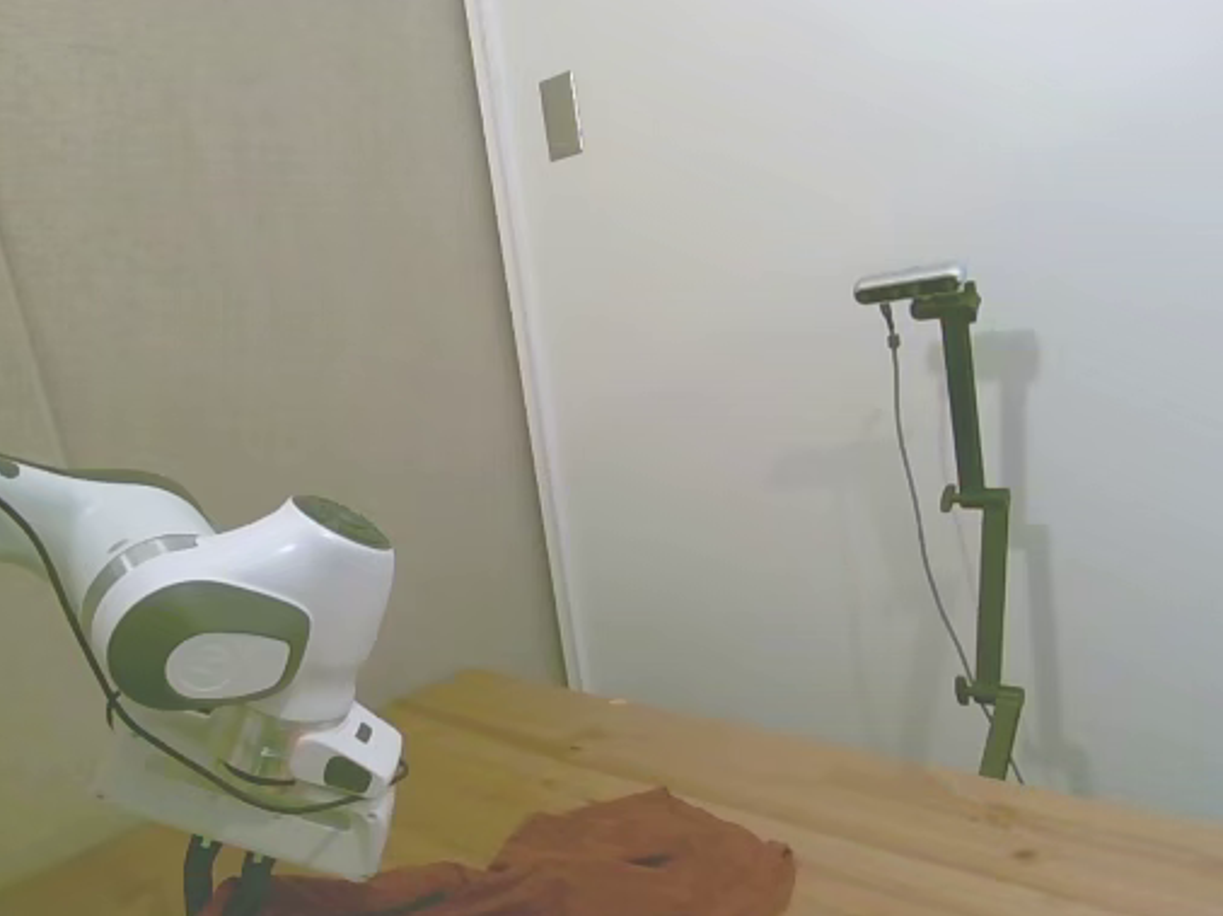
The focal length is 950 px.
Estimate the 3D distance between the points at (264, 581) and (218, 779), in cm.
17.9
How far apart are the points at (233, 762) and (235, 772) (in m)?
0.02
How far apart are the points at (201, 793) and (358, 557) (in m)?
0.21
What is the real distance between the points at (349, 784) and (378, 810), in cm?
3.2
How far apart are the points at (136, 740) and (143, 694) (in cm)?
12.9
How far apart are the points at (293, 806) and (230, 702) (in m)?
0.14
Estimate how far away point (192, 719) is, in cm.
65.1
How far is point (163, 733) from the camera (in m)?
0.64
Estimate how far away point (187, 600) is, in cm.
52.3
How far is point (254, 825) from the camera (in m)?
0.66
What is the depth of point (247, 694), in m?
0.56
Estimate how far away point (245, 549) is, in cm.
56.0
